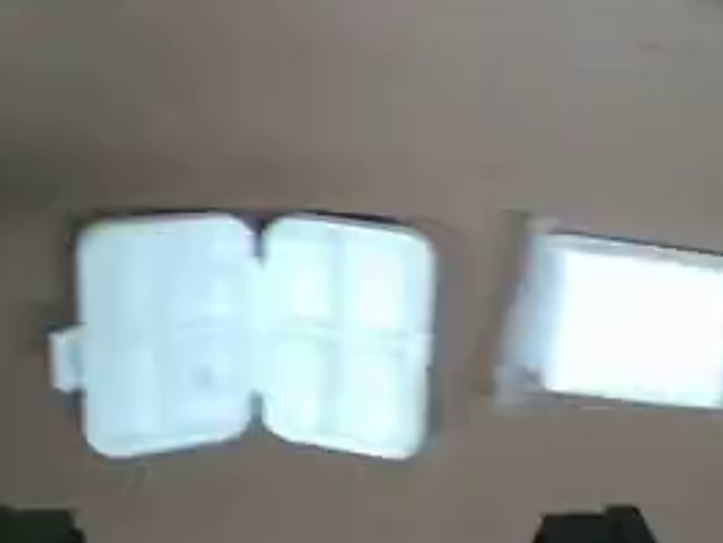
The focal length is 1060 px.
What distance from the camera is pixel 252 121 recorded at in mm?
475

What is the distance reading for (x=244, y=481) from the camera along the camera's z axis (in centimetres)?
54.1

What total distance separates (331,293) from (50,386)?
147 mm

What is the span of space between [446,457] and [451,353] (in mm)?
58

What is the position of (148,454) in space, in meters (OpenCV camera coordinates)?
(-0.105, 0.090, 0.532)

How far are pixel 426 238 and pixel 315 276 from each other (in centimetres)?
5.7

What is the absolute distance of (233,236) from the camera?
0.482 metres

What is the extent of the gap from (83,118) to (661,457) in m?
0.333

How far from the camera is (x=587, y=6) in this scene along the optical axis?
0.464m

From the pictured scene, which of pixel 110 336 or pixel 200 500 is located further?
pixel 200 500

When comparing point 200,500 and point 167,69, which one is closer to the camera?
point 167,69

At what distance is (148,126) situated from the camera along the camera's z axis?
474 mm

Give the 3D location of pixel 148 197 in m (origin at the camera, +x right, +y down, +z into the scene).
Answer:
(-0.098, -0.034, 0.485)

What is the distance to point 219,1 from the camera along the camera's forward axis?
0.455 meters

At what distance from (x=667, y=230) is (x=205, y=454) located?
25.1 cm

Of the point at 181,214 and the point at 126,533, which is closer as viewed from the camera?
the point at 181,214

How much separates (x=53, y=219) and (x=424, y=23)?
19.2cm

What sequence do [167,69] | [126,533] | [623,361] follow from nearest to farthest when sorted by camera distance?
[167,69] < [623,361] < [126,533]

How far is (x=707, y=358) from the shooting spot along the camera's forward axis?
52.1cm

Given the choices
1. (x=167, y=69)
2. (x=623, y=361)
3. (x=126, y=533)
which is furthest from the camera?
(x=126, y=533)

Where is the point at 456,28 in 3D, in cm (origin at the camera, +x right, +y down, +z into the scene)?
(4.3, -10.9, 46.5)

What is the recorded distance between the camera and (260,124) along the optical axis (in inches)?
18.73

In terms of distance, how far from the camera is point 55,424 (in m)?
0.524
